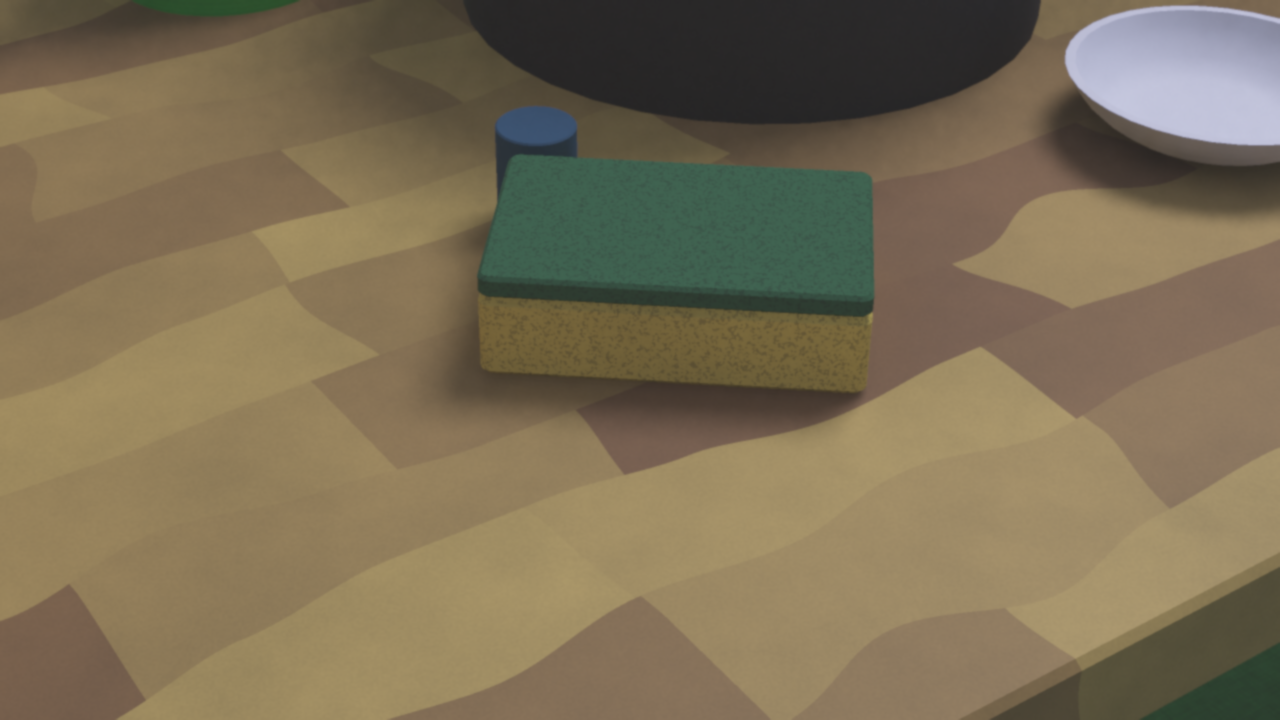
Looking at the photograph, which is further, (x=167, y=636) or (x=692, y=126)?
(x=692, y=126)

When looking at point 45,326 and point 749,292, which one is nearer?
point 749,292

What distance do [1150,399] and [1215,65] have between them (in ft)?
0.58

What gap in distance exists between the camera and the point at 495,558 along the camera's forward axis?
17.92 inches

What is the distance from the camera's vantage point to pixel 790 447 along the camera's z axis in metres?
0.49

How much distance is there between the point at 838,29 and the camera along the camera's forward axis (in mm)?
606

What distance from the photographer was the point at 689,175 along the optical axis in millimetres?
537

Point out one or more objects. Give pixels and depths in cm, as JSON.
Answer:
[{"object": "sponge", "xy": [679, 274], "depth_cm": 49.8}]

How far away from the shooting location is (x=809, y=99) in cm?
61.8

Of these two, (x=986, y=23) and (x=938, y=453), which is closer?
(x=938, y=453)

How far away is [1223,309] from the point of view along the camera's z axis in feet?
1.77

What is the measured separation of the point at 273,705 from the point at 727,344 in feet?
0.48

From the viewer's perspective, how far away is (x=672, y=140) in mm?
613

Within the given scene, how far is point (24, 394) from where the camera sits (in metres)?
0.50

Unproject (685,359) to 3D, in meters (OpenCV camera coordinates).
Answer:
(0.011, 0.000, 0.504)

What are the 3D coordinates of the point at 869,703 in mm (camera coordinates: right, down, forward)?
(46, 70, 419)

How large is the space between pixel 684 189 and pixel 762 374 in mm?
57

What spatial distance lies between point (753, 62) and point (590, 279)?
141 mm
